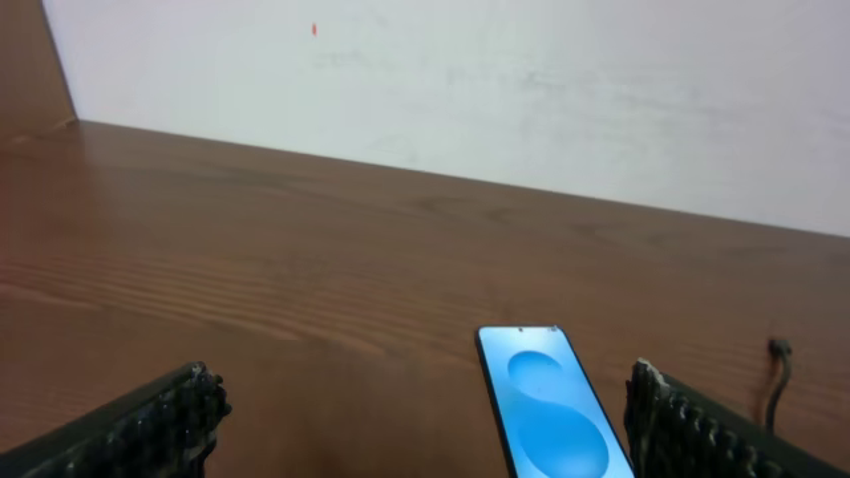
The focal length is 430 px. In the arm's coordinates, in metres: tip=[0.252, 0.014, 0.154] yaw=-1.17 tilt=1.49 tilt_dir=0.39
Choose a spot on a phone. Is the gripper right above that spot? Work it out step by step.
Phone: pixel (559, 437)
Going straight down, the gripper lands: below the picture
Gap right in the picture ≈ 0.104 m
Gap up in the picture ≈ 0.106 m
Picture right, in the arm's axes = (cos(yaw), sin(yaw)) = (cos(-1.17), sin(-1.17)) = (0.390, -0.921)
Picture up, in the arm's axes = (-sin(yaw), cos(yaw)) = (0.921, 0.390)
Move = gap right * picture right + gap up * picture up = 0.104 * (0.390, -0.921) + 0.106 * (0.921, 0.390) = (0.138, -0.054) m
Goal = tip + move = (0.252, 0.014) + (0.138, -0.054) = (0.390, -0.040) m
Length of the move = sqrt(0.138^2 + (-0.054)^2) = 0.148 m
Lined up (within 0.02 m)? 0.148 >= 0.02, so no
